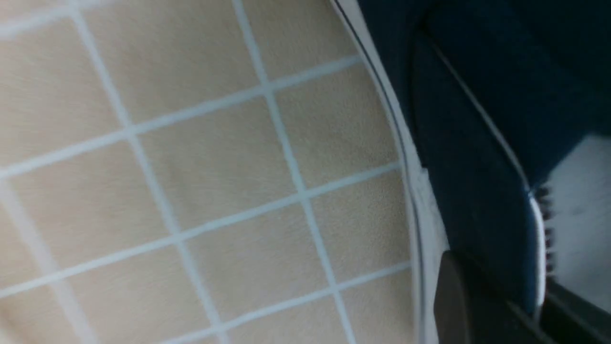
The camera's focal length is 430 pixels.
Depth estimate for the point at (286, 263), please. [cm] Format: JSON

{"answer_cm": 16.6}

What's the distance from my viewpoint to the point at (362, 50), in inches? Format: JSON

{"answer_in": 5.8}

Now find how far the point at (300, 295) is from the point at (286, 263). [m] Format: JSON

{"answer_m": 0.015}

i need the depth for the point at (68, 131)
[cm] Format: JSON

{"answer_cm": 14.6}

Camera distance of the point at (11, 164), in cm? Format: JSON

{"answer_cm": 14.8}

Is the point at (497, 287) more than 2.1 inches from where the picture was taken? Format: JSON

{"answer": true}

